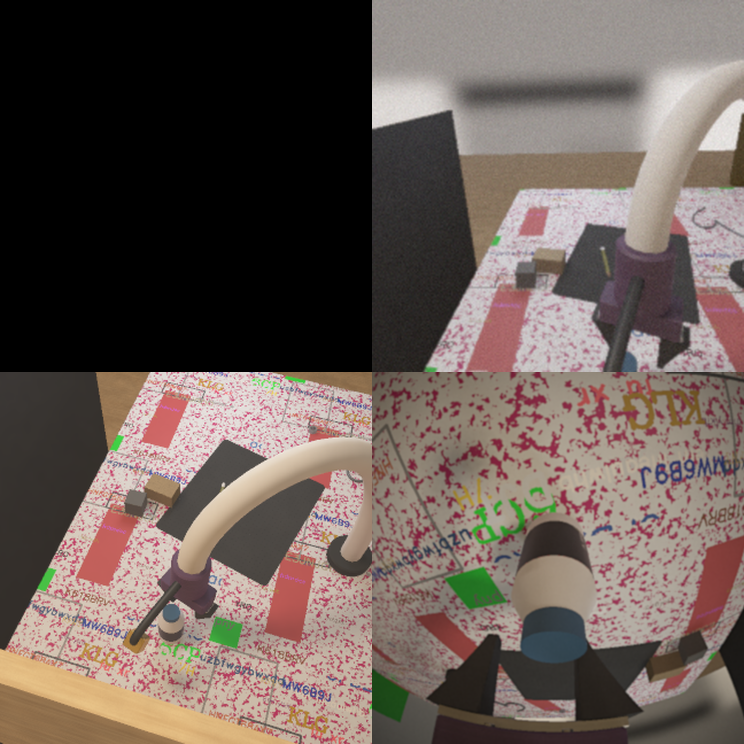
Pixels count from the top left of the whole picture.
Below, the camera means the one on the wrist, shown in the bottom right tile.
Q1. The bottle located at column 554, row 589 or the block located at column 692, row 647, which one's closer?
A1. The bottle.

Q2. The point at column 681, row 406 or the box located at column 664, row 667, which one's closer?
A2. The point at column 681, row 406.

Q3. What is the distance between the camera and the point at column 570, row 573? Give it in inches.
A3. Approx. 3.7in.

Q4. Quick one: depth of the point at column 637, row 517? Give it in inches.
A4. Approx. 5.9in.

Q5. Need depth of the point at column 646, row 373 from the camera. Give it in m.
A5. Approx. 0.084m.

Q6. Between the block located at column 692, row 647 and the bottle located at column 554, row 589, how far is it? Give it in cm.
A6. Approx. 29.2cm.

